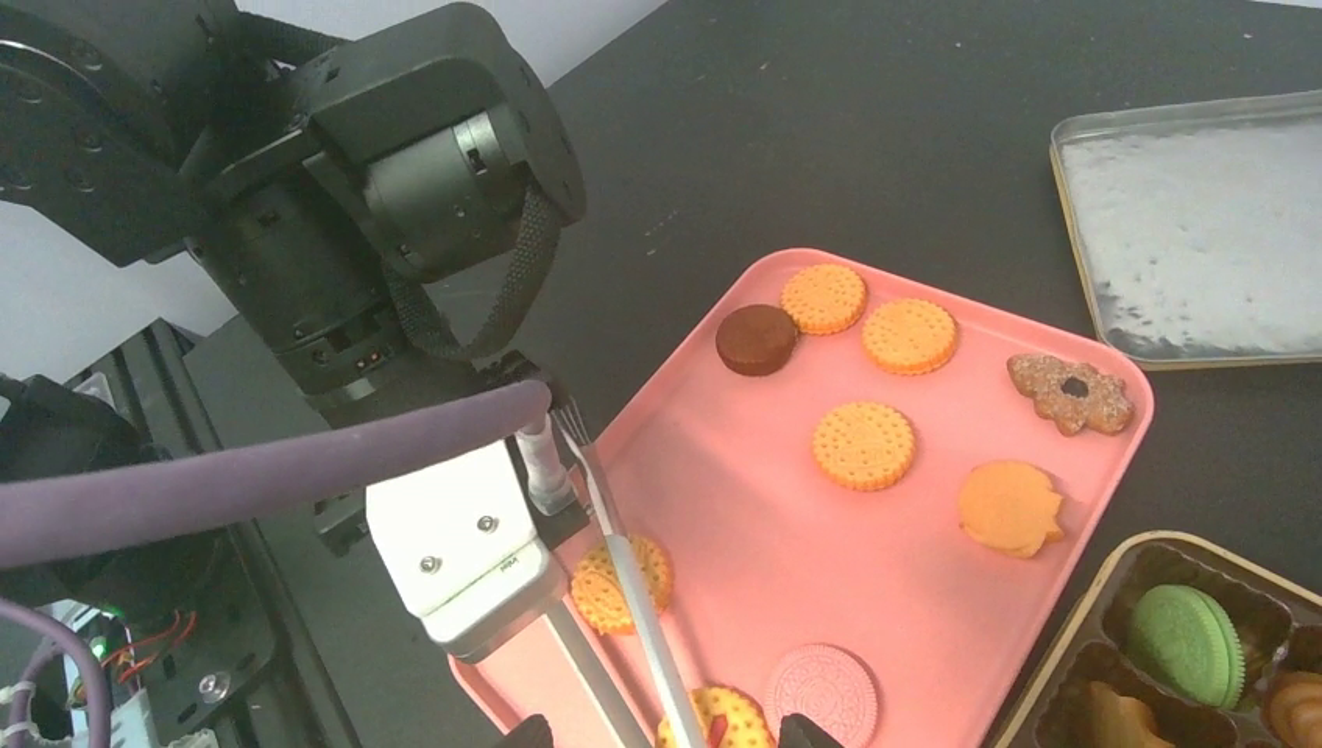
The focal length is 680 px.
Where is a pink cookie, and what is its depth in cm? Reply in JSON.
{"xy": [819, 692], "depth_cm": 26.9}
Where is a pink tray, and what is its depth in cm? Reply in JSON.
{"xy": [733, 516], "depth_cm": 33.2}
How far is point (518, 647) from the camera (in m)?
0.321
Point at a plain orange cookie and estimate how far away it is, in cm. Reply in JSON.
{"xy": [1009, 505], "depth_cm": 28.4}
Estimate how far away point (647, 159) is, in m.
0.542
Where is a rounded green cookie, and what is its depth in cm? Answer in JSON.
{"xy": [1190, 642], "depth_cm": 21.6}
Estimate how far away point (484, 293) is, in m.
0.498
